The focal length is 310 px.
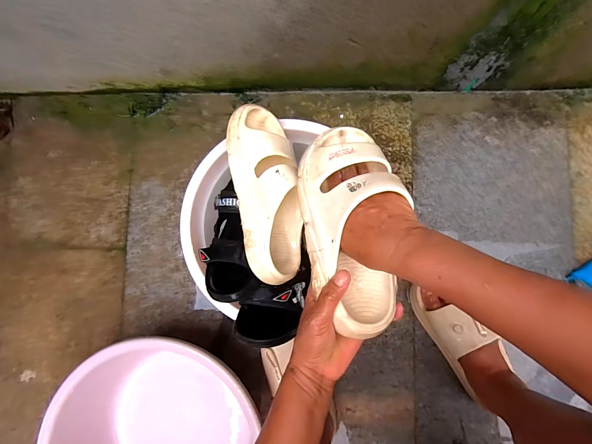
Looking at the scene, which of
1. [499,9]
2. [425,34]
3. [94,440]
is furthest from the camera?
[94,440]

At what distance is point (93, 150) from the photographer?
67.6 cm

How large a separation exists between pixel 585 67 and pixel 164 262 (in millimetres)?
874

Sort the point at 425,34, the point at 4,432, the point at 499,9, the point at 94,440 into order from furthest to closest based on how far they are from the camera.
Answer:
1. the point at 4,432
2. the point at 94,440
3. the point at 425,34
4. the point at 499,9

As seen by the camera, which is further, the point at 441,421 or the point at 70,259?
the point at 70,259

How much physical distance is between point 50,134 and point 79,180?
0.445 feet

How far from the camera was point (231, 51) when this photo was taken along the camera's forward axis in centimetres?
53.2

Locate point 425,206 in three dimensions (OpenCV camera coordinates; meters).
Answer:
(0.260, -0.032, 0.621)

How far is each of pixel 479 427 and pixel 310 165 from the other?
1.906 feet

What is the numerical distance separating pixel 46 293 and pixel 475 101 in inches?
39.78

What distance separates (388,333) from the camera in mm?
604

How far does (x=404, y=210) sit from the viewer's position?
0.327 m

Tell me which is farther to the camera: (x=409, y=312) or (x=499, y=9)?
(x=409, y=312)

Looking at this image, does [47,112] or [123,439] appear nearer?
[123,439]

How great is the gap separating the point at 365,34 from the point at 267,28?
0.511 feet

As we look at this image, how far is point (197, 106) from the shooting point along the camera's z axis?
671 mm

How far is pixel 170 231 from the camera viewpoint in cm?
65.2

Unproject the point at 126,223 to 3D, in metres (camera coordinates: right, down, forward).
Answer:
(-0.369, 0.004, 0.672)

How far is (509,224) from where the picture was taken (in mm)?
602

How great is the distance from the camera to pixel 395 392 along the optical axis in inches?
23.24

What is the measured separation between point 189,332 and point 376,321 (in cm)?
44.1

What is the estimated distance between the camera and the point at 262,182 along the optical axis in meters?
0.440

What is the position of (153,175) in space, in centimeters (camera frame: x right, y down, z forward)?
(-30.8, -10.1, 66.6)
